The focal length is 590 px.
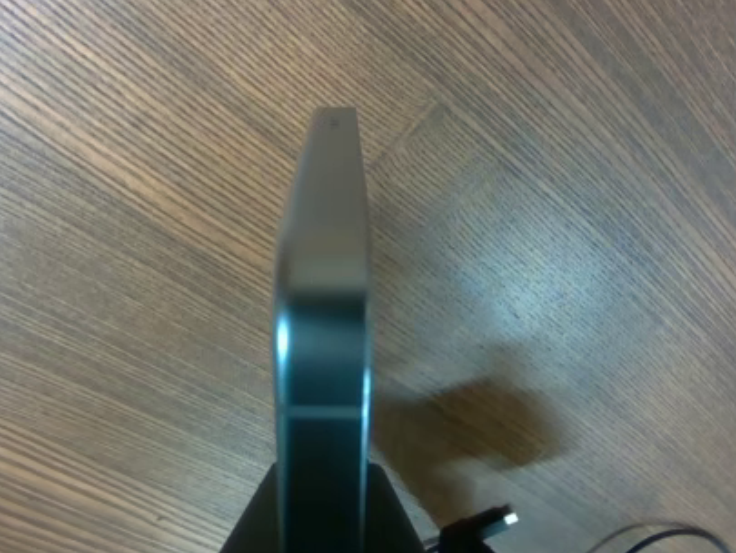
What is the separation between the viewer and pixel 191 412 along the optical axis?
10.44 inches

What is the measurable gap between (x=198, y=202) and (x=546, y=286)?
15.8 centimetres

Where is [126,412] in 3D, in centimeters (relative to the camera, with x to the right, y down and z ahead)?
(-10.9, 6.1, 25.7)

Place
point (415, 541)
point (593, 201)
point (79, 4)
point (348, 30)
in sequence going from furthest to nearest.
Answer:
1. point (593, 201)
2. point (348, 30)
3. point (79, 4)
4. point (415, 541)

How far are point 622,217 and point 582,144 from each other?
43mm

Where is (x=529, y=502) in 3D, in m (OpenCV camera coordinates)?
(0.095, 0.134, 0.352)

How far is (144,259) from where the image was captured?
0.734 feet

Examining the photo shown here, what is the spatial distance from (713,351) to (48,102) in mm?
331

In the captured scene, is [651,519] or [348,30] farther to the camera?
[651,519]

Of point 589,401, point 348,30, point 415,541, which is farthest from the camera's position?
point 589,401

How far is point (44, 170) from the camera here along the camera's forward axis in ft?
0.653

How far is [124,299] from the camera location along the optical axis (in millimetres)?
230

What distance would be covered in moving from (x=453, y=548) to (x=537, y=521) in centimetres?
6.1

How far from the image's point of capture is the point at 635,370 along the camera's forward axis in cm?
31.4

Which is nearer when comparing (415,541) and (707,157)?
(415,541)

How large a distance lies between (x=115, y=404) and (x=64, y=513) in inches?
3.00

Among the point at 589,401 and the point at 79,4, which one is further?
the point at 589,401

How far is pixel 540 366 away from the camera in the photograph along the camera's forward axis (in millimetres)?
298

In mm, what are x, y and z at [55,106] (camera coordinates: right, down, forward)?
(-105, -57, 190)

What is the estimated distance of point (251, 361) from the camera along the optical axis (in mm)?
258

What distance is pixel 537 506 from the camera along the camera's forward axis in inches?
14.00

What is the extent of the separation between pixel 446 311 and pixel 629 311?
0.311 feet

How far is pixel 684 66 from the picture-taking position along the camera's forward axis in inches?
9.26
